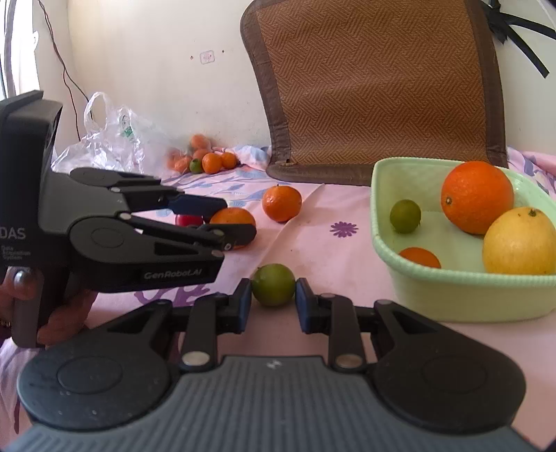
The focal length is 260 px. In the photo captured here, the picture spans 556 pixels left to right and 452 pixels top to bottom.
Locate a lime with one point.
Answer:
(196, 167)

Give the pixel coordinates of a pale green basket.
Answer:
(377, 195)

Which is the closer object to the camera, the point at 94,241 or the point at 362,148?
the point at 94,241

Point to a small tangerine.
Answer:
(419, 257)

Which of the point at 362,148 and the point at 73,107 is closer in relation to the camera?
the point at 362,148

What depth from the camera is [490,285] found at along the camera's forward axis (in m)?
0.083

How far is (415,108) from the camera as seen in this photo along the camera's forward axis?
298 mm

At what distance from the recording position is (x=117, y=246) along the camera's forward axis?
0.352 ft

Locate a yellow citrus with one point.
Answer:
(520, 242)

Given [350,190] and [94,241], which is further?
[350,190]

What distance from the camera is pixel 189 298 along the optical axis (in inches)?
7.15

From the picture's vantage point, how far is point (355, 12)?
0.259 m

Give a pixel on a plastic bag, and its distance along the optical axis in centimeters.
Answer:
(104, 143), 46.1 centimeters

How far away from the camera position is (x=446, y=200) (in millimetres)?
180

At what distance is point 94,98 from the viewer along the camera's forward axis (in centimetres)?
39.8

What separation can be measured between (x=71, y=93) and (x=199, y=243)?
866 mm

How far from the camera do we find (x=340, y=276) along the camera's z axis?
0.585ft

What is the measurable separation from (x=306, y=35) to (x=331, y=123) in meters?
0.147

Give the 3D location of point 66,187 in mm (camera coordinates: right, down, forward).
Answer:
(-131, -23, 127)

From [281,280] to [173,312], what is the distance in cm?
6.4

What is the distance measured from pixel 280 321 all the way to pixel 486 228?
0.178 metres

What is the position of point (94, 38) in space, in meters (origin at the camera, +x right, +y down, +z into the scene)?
(-0.517, -0.539, 0.475)
